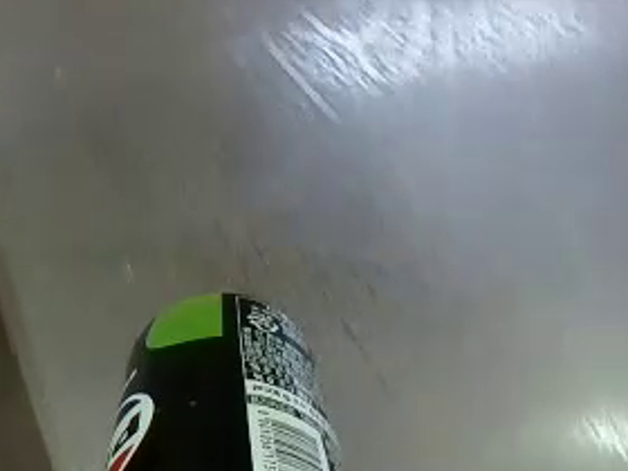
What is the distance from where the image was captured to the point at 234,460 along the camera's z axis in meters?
0.128

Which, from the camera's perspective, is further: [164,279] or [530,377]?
[530,377]

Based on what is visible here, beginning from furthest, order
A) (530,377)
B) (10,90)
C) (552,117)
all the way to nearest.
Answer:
(530,377), (552,117), (10,90)

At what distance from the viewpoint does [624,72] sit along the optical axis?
0.865 ft

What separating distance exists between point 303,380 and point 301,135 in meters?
0.111

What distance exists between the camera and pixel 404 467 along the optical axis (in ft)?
0.991

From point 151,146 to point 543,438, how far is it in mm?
186

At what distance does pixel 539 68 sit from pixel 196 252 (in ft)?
0.424

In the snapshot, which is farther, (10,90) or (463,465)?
(463,465)

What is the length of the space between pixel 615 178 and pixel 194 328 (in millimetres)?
173

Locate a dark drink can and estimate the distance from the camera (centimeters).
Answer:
(216, 429), 13.8 centimeters

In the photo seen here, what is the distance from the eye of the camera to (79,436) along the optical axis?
282 mm

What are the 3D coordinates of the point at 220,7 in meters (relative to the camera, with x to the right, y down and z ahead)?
(-0.027, -0.070, 0.241)

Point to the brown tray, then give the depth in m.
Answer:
[187, 128], 0.252 m

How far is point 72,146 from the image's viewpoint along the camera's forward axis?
0.816ft

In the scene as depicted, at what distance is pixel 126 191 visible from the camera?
0.840ft

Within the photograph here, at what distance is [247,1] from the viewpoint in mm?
242

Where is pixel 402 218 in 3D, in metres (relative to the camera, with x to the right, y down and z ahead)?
(0.030, -0.006, 0.270)

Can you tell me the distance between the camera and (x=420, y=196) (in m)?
0.268
